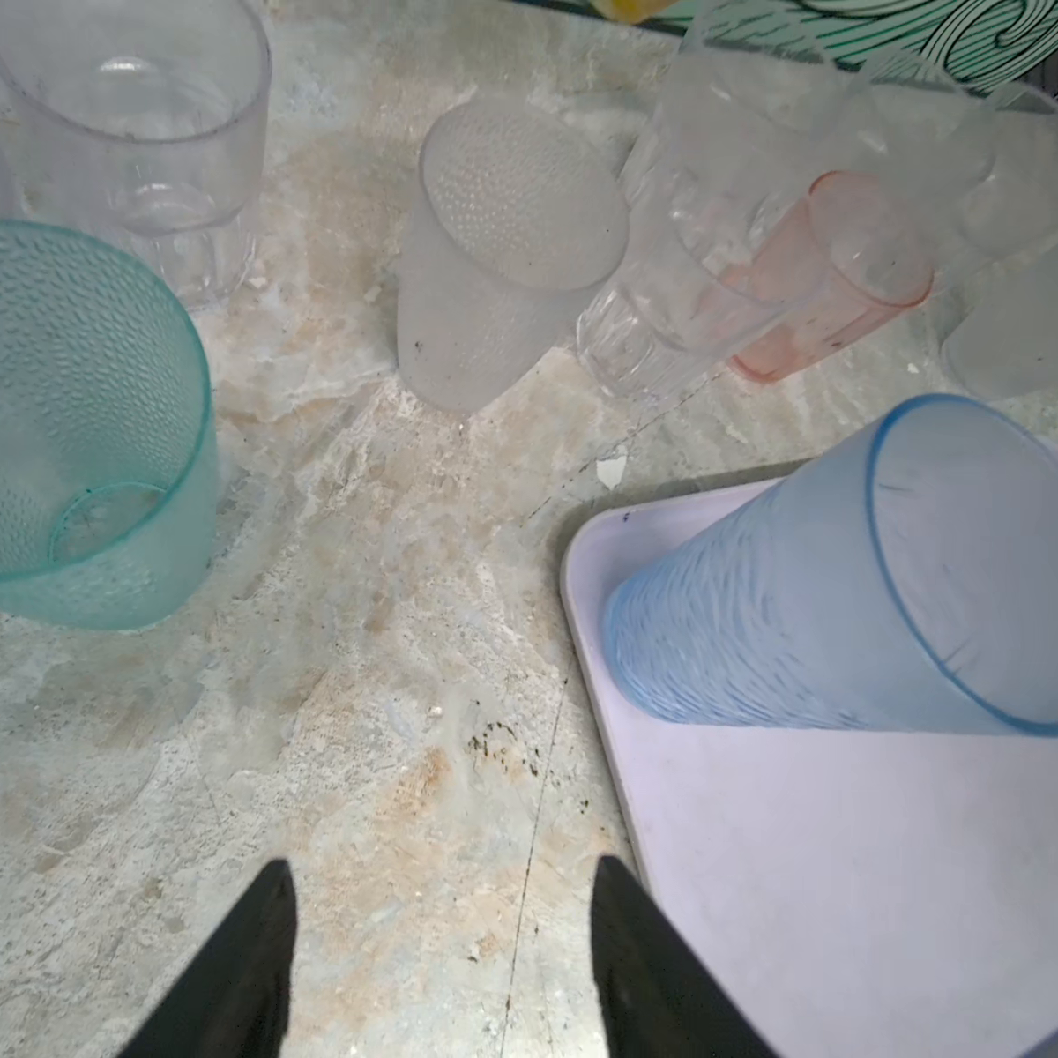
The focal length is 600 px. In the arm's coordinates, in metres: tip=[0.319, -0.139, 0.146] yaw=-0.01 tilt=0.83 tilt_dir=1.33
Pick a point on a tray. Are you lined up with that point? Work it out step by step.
Tray: pixel (894, 870)
Spot straight below the gripper: (345, 819)
Gap right in the image ≈ 0.253 m
Gap up in the image ≈ -0.025 m
Image right, in the arm's axes = (cos(yaw), sin(yaw)) = (cos(-0.01), sin(-0.01)) = (1.000, -0.010)
Image up, in the arm's axes = (-sin(yaw), cos(yaw)) = (0.010, 1.000)
Move = gap right · image right + gap up · image up = 0.253 · (1.000, -0.010) + (-0.025) · (0.010, 1.000) = (0.253, -0.028) m
Target = tip + move = (0.319, -0.139) + (0.253, -0.028) = (0.572, -0.167) m
Length of the move = √(0.253² + (-0.028)²) = 0.255 m
Lined up (within 0.02 m)? 0.255 ≥ 0.02, so no
